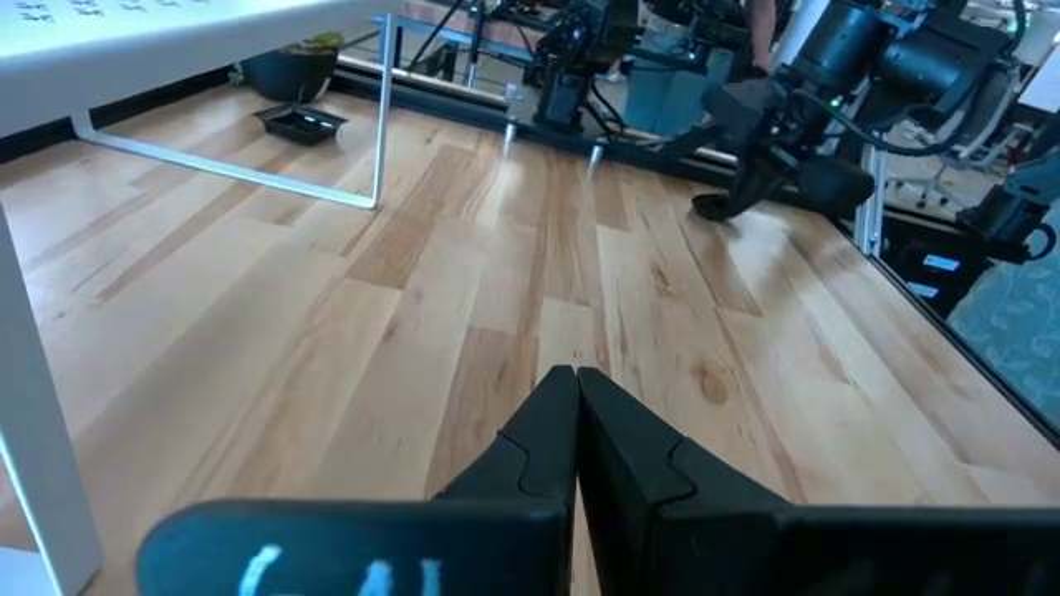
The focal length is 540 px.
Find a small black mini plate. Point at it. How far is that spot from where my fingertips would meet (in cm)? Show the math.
Where the fingertips would meet: pixel (583, 397), depth ≈ 11.0 cm
Small black mini plate: pixel (295, 123), depth ≈ 51.8 cm
Forward = object depth − fingertip depth = 51.8 − 11.0 = 40.8 cm
Right of the fingertips ≈ -24.1 cm
Down from the fingertips ≈ -19.4 cm
Straight-line distance = √(forward² + right² + down²) = √(40.8² + (-24.1)² + (-19.4)²) = 51.2 cm
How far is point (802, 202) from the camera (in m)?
0.698
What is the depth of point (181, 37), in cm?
15.0
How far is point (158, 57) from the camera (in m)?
0.142
